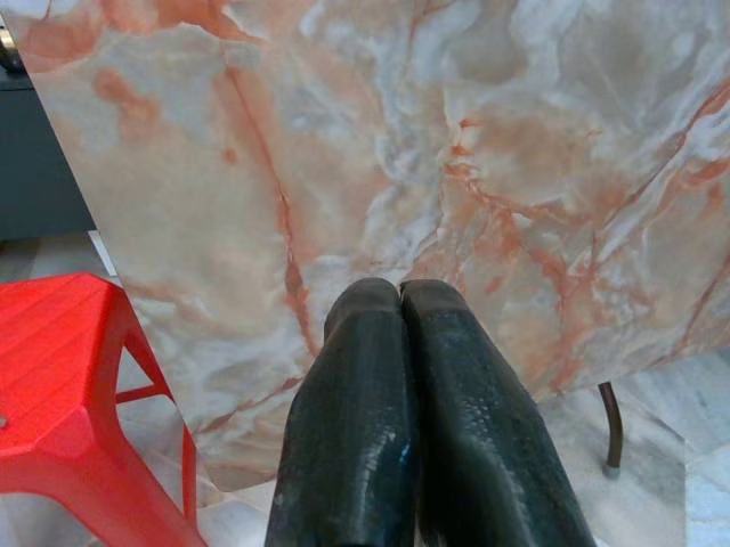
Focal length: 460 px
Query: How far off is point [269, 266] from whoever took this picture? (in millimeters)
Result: 394 mm.
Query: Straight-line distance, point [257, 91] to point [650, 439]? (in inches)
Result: It comes to 38.0 in.
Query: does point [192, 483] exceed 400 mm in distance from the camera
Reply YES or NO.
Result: YES
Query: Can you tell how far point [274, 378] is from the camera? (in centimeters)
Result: Maybe 48.0 cm.
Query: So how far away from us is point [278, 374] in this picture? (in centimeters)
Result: Approximately 47.6 cm.
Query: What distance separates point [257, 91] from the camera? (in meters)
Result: 0.306 m, roughly.
